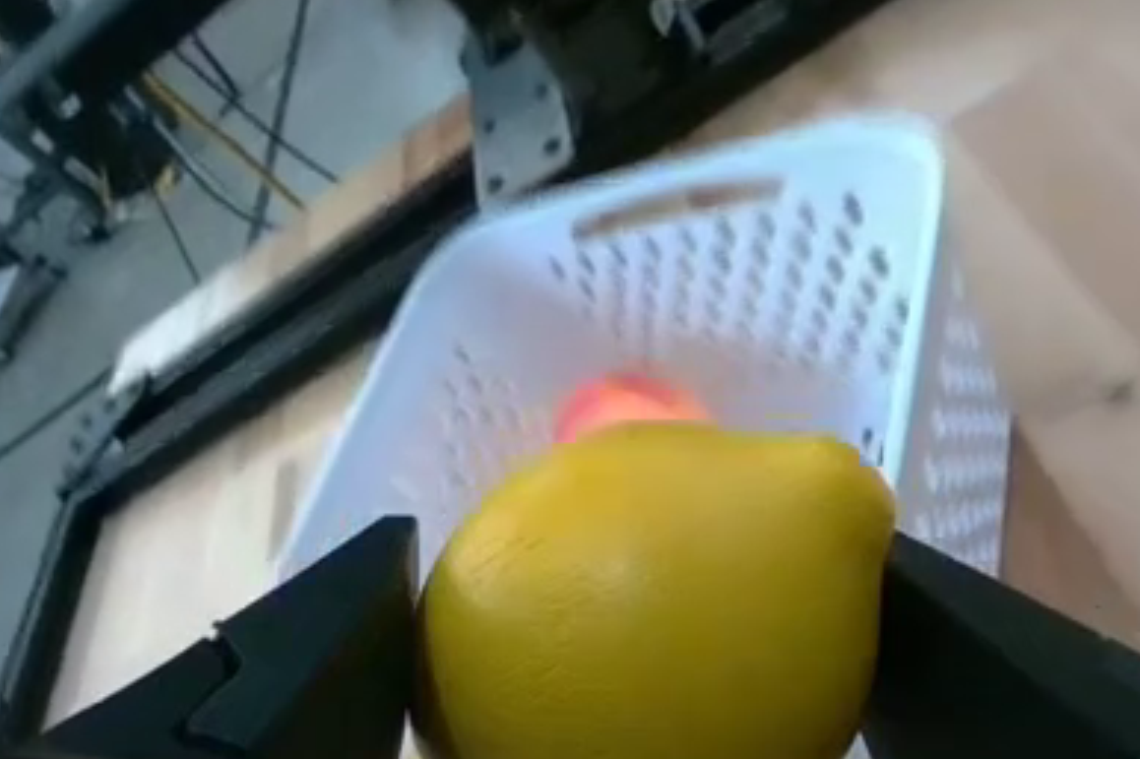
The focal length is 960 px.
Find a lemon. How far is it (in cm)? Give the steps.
Location: (657, 580)
Endpoints: (424, 626), (870, 676)
Apparent size = √((870 - 424)² + (676 - 626)²) = 449 px
Real size ≈ 4.4 cm
Distance from the camera = focal length · real size / apparent size = 960 · 4.4 / 449 = 9.4 cm
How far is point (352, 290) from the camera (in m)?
0.47
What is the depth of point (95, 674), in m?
0.46
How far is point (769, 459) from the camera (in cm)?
10.1
